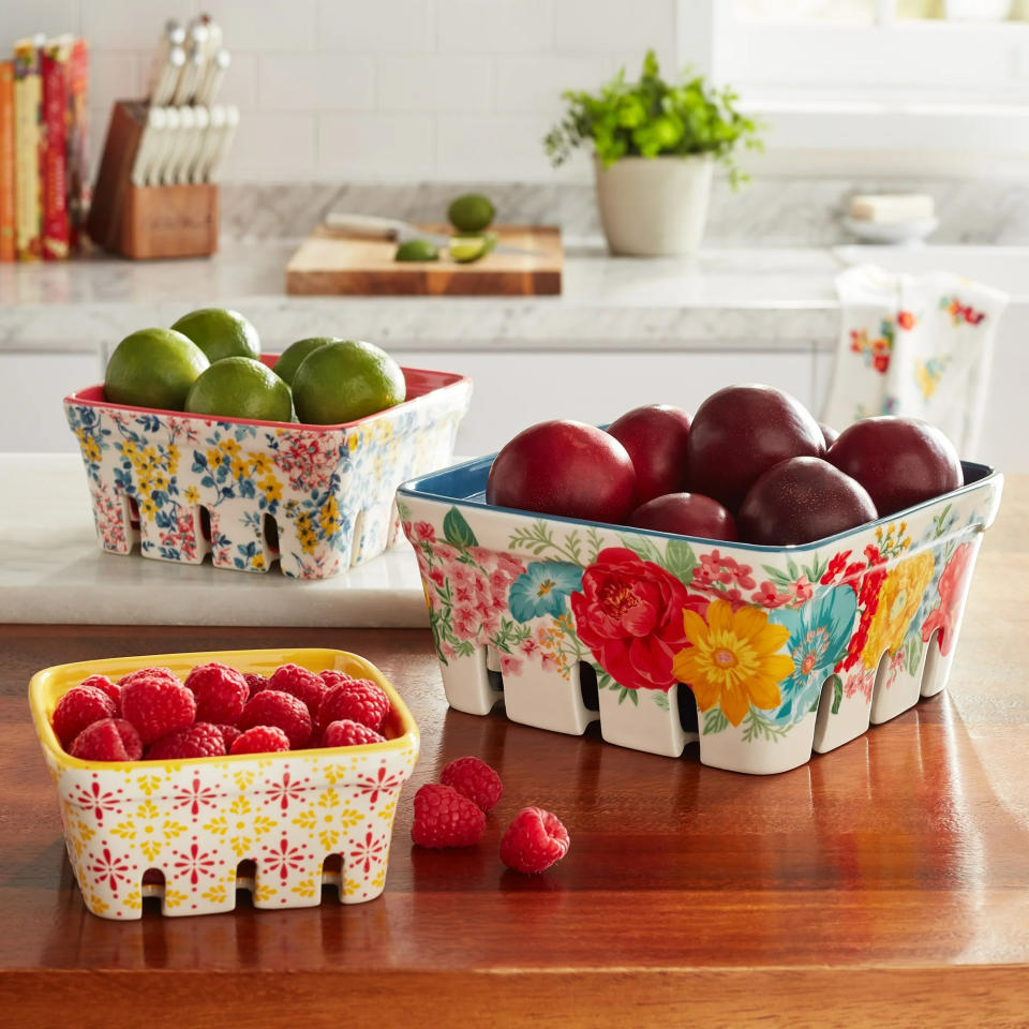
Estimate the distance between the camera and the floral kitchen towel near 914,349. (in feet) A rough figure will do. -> roughly 6 feet
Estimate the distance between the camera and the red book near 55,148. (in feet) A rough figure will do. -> roughly 7 feet
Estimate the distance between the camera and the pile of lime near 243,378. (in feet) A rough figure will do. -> roughly 4 feet
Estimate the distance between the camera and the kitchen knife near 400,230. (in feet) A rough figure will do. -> roughly 7 feet
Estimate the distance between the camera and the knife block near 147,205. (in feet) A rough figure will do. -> roughly 7 feet
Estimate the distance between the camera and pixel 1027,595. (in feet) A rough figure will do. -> roughly 4 feet
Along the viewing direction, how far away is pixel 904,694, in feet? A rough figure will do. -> roughly 4 feet
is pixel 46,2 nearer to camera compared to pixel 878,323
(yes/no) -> no
